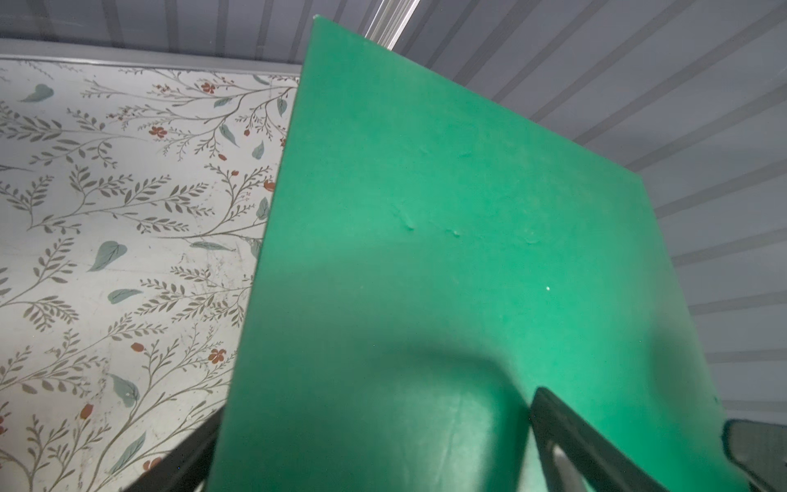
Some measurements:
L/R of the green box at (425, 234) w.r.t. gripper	right
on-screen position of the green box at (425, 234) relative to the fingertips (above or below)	above
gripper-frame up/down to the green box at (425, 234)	up 44 mm
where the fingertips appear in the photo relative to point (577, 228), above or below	below
